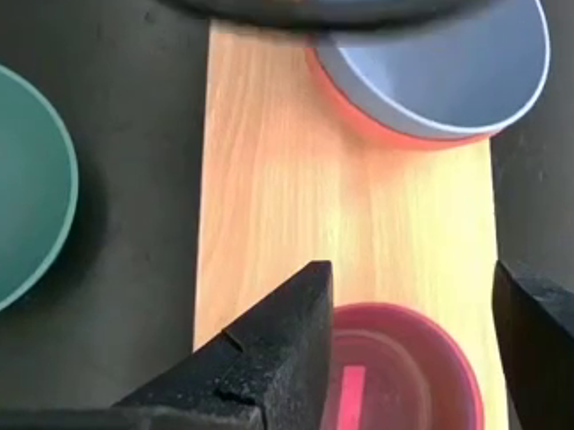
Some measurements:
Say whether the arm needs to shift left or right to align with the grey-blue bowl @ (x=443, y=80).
right
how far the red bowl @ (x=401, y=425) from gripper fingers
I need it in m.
roughly 0.244 m
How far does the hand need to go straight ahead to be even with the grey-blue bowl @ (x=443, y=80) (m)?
roughly 0.301 m
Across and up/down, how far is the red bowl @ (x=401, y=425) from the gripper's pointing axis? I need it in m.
0.007 m right, then 0.181 m down
